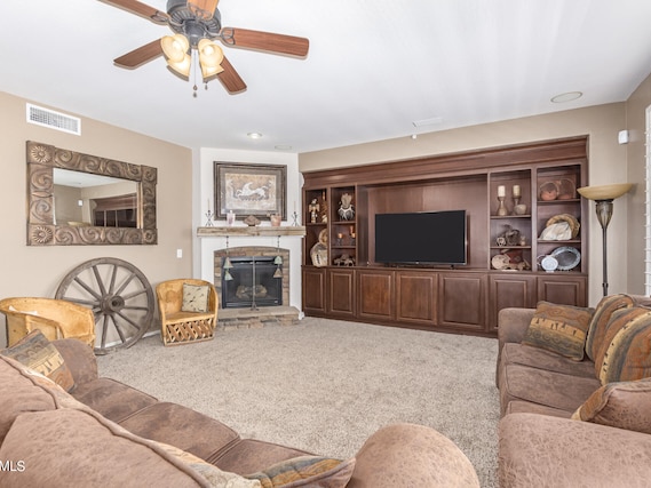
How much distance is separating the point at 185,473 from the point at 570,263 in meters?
4.76

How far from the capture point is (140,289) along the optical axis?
436 cm

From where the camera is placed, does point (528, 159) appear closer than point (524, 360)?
No

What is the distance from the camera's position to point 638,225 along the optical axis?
11.0 ft

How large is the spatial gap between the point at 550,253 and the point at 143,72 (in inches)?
189

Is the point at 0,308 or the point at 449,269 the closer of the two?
the point at 0,308

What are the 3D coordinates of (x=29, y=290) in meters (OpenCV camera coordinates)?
(-2.95, 0.47, 3.32)

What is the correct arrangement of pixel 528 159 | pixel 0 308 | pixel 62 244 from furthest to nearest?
pixel 528 159 → pixel 62 244 → pixel 0 308

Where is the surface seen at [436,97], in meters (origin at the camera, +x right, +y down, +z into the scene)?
(1.10, -1.46, 3.51)

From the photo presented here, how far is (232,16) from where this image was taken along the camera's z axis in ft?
7.16

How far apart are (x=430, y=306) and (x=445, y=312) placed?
0.20 metres

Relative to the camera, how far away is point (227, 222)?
5164 millimetres

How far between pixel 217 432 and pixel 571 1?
301 centimetres

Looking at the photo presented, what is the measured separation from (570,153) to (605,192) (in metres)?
0.83

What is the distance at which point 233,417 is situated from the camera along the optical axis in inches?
91.0

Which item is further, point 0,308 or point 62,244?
point 62,244

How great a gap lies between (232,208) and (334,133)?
1.90m

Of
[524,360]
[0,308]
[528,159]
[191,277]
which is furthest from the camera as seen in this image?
[191,277]

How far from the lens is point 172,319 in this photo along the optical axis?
398 centimetres

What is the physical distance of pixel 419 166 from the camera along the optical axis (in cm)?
485

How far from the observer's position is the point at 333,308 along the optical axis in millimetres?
5373

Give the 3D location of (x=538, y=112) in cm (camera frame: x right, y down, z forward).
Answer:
(238, -148, 399)

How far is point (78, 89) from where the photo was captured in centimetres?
314
